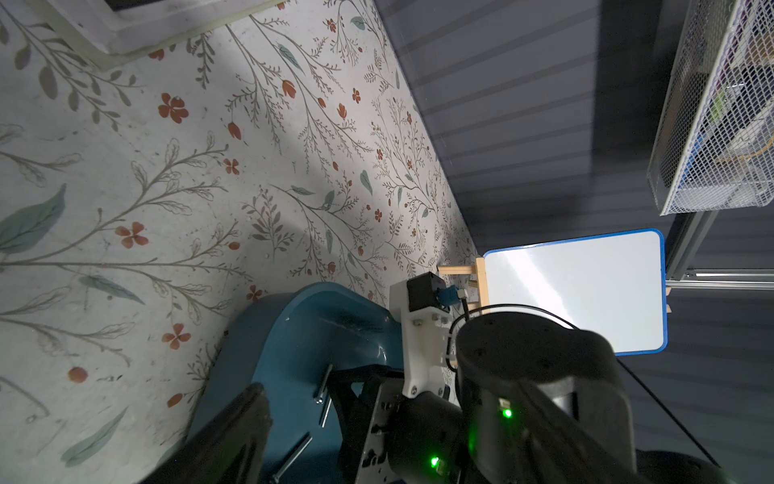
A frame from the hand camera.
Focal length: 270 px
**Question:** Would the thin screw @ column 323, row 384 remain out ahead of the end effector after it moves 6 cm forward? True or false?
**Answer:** true

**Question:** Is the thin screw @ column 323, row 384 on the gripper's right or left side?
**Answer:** Left, no doubt.

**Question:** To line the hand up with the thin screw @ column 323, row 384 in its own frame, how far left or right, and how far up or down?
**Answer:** Move the gripper 5.8 cm left and 14.0 cm down.

